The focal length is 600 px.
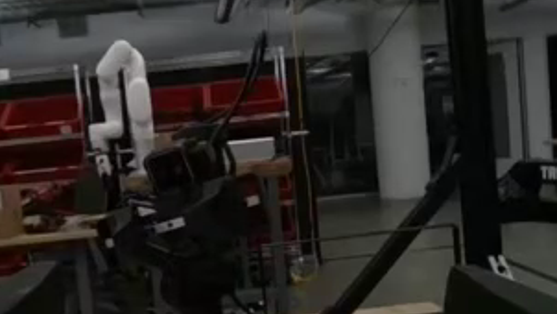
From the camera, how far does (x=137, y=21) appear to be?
5327 millimetres

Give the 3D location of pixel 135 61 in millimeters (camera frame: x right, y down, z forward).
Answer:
(-680, -449, 2794)

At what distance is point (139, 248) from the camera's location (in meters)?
0.580

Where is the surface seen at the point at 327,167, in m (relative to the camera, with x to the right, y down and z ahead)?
(0.410, 0.094, 5.324)

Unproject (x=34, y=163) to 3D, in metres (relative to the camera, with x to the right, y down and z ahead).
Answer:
(-1.860, 0.046, 4.363)

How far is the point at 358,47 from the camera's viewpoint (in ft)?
18.239

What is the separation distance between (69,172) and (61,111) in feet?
1.687

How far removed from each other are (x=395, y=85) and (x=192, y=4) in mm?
1965

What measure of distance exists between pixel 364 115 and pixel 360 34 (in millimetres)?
752

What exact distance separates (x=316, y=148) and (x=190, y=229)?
4.797 metres

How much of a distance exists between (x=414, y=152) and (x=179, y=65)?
219.4 cm

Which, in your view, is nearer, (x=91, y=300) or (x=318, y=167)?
(x=91, y=300)

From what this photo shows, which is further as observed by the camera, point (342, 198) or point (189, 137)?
point (342, 198)

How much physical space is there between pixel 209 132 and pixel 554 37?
18.712ft

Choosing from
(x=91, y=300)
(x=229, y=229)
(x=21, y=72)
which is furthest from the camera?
(x=21, y=72)

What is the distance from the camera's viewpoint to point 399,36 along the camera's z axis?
5598 mm

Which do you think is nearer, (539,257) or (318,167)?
(539,257)

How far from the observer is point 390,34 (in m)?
5.595

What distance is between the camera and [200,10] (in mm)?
5454

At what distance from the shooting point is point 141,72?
2807 millimetres

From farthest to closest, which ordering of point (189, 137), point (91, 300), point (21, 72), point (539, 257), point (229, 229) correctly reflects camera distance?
point (21, 72) → point (539, 257) → point (91, 300) → point (189, 137) → point (229, 229)

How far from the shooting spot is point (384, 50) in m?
5.559

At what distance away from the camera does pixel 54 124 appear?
4.432 meters
